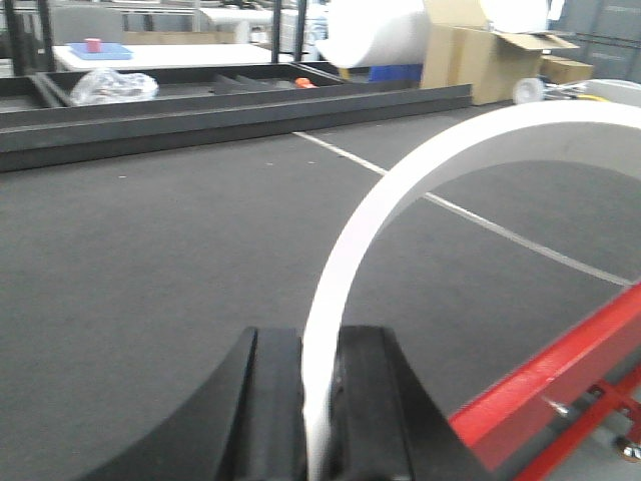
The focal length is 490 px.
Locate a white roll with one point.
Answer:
(376, 30)

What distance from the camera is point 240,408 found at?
0.293 ft

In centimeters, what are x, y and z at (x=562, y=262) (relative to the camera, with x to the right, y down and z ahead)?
(41.7, 7.4, 81.2)

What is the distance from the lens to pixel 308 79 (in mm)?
1998

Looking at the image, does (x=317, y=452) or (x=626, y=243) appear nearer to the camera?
(x=317, y=452)

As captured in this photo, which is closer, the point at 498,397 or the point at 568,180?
the point at 498,397

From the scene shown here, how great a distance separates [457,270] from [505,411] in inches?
13.67

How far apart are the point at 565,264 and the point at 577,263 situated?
0.022 meters

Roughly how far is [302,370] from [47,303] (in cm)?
62.9

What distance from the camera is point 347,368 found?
0.100 metres

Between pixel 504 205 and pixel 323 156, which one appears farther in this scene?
pixel 323 156

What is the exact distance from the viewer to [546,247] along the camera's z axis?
85.6cm

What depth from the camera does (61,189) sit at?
3.125 ft

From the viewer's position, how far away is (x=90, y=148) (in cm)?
107.2

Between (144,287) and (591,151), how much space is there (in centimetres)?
59.0

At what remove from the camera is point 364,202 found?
0.781 feet

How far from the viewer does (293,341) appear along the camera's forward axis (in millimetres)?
113

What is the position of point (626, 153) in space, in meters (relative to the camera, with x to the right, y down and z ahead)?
(0.135, -0.026, 0.211)
